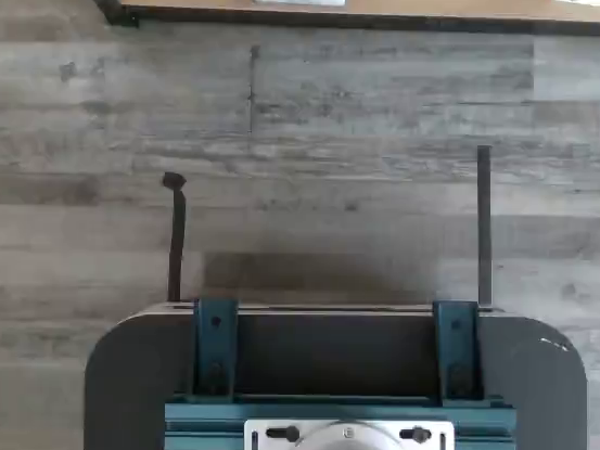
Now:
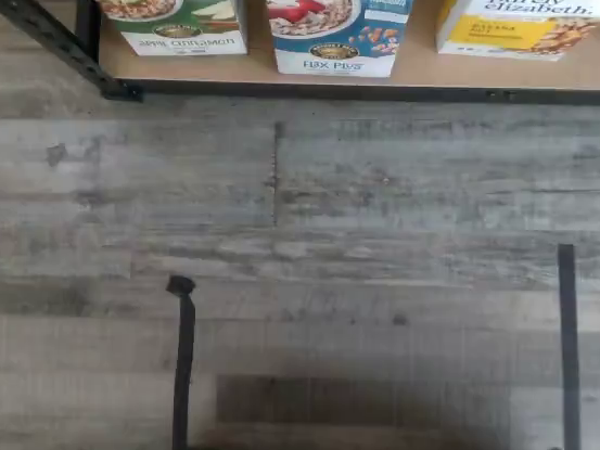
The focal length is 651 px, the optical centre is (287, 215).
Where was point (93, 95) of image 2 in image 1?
[97, 22]
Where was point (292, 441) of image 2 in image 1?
[265, 304]
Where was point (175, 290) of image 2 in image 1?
[169, 184]
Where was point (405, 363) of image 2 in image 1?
[355, 241]
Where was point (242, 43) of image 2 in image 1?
out of view
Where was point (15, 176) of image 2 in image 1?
[33, 89]
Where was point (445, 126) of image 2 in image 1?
[390, 50]
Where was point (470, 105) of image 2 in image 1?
[410, 33]
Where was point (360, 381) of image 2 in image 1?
[320, 255]
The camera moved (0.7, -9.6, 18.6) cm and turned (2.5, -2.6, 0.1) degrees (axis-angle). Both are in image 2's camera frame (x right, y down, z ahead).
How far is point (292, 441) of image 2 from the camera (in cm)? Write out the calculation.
Same point in image 1: (265, 304)
Lens distortion: small
With the camera's turn undone = (265, 304) rotated by (-2.5, 2.6, -0.1) degrees = (295, 333)
Shift in y = 333 - 441 = -108 px
Pixels from centre = 333 - 215 = 118 px
Depth = (focal length · move down - pixels from centre · move ahead) / shift = (651 · (-9.6) - 118 · 18.6) / (-108) = (-6249.6 - 2194.8) / (-108) = -8444.4 / (-108) = 78.2 cm
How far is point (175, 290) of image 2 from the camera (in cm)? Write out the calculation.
Same point in image 1: (169, 184)
Lens distortion: small
With the camera's turn undone = (169, 184) rotated by (-2.5, 2.6, -0.1) degrees = (199, 213)
Shift in y = 213 - 290 = -77 px
Pixels from centre = 213 - 215 = -2 px
Depth = (focal length · move down - pixels from centre · move ahead) / shift = (651 · (-9.6) - (-2) · 18.6) / (-77) = (-6249.6 - (-37.2)) / (-77) = -6212.4 / (-77) = 80.7 cm
